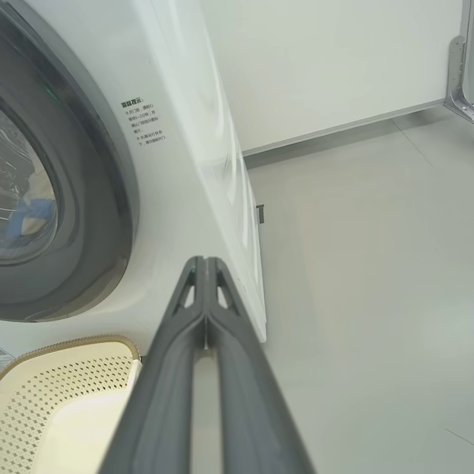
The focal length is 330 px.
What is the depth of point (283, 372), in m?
0.513
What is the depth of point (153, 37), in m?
0.259
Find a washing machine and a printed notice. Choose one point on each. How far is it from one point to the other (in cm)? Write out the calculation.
Washing machine: at (6, 157), depth ~ 37.1 cm
Printed notice: at (141, 114), depth ~ 29.2 cm
Offset in the image plane ~ 16.7 cm
Depth offset = 37.1 - 29.2 = 7.9 cm
Total distance = sqrt(offset in the image plane**2 + depth offset**2) = sqrt(16.7**2 + 7.9**2) = 18.5 cm
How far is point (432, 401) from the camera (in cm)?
42.0
